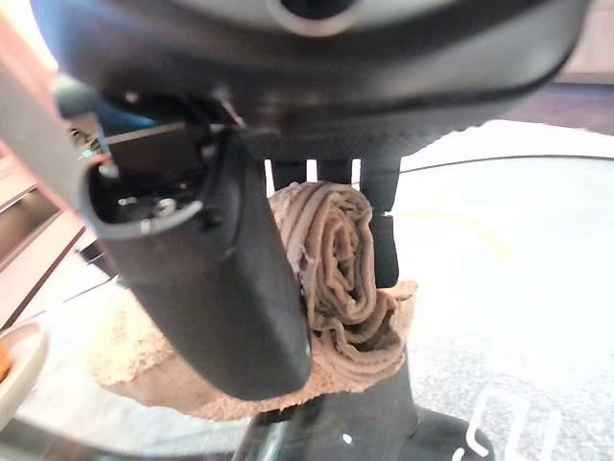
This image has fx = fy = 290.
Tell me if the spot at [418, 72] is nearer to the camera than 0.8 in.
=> No.
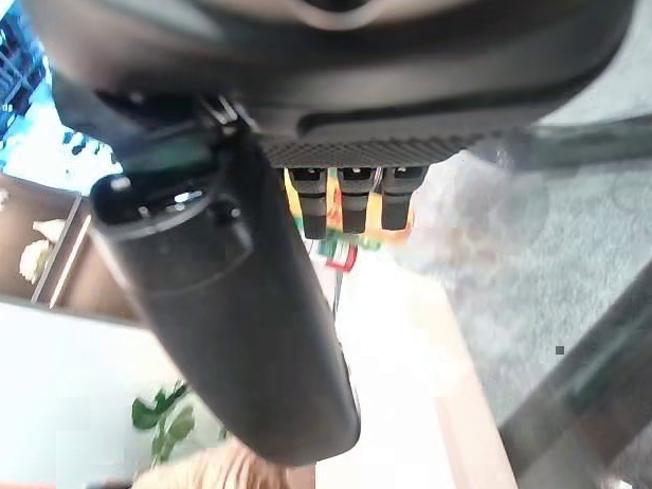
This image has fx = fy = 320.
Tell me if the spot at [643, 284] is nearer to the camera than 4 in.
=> No.
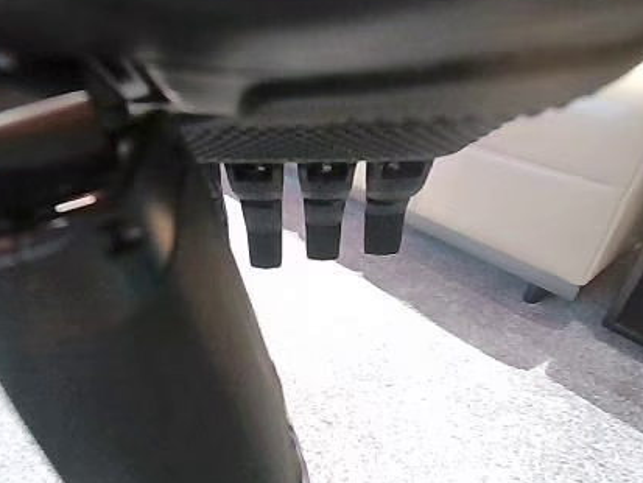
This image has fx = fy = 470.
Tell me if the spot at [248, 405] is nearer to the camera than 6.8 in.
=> Yes.
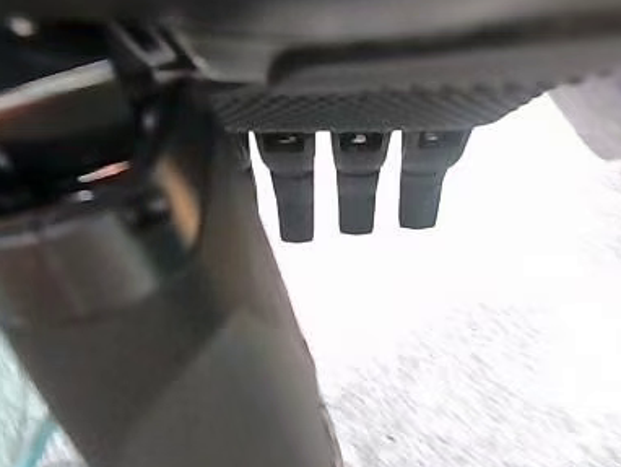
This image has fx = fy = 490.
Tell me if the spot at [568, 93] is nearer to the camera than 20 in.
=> No.
